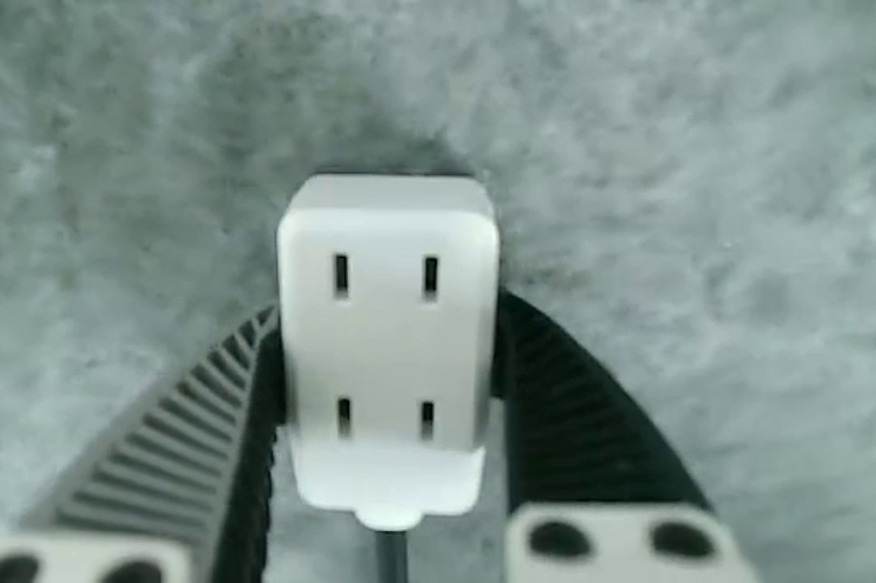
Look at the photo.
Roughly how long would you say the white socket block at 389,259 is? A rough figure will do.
The actual length of the white socket block at 389,259 is close to 55 mm.
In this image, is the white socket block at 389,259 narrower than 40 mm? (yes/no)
Yes
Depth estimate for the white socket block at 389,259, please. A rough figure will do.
The estimated depth of the white socket block at 389,259 from the camera is 99 mm.
